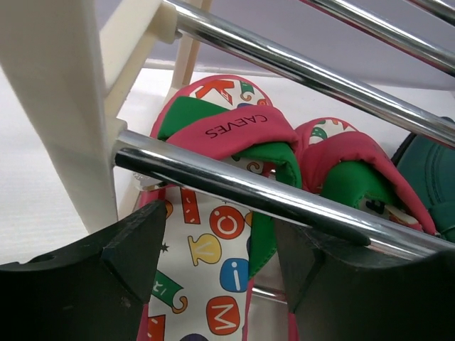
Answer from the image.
Which side edge of the image does the pink strap at pixel <350, 145> fail to be nearer to than the flip-flop at pixel <193, 277>, right or left?
Answer: Left.
Picture this frame reflected across its horizontal center line. On which side of the flip-flop at pixel <193, 277>, left or right, does the pink strap at pixel <350, 145> land?
Answer: Right.
Taking image rows numbered from the bottom, is the row of the pink strap at pixel <350, 145> minus the row of the flip-flop at pixel <193, 277> positive or negative?
Answer: Positive.
